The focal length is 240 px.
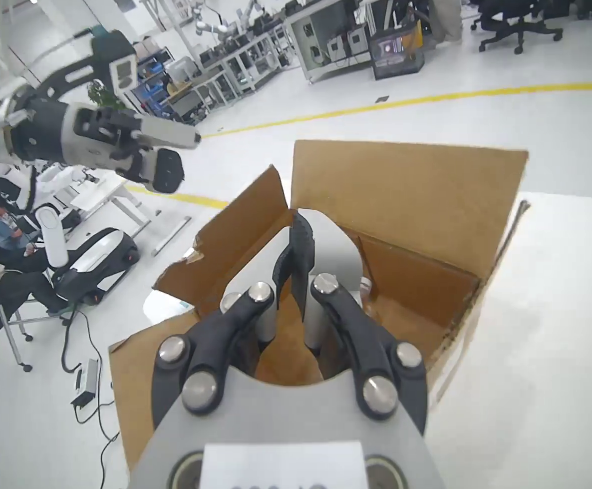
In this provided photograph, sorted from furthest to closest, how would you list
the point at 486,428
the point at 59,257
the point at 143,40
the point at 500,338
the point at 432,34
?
the point at 143,40 → the point at 432,34 → the point at 59,257 → the point at 500,338 → the point at 486,428

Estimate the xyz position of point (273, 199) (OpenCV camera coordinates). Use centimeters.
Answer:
(-4.0, -7.3, 39.3)

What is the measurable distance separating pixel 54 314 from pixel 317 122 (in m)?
3.123

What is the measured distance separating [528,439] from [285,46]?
578.2 cm

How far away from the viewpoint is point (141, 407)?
0.243m

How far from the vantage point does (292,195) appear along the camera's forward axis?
1.316 ft

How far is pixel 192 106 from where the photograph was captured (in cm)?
477.3

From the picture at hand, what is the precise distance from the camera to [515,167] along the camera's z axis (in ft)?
0.656

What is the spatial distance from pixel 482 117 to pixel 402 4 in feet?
5.742

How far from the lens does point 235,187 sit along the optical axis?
2.299 metres

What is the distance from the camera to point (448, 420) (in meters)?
0.293

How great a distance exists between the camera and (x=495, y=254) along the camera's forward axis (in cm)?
22.1

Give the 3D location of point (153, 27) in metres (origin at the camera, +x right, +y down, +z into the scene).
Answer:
(-2.888, -4.349, 4.260)

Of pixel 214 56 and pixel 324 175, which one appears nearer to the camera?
pixel 324 175

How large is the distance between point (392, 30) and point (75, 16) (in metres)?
5.130

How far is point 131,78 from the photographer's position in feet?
0.835

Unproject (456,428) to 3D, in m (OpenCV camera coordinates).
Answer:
(0.196, 0.226, 0.285)

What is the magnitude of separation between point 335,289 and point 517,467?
358 millimetres

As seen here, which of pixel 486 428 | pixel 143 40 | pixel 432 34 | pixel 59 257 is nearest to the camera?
pixel 486 428

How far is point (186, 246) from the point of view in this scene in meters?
1.976

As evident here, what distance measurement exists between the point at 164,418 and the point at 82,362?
2235 mm
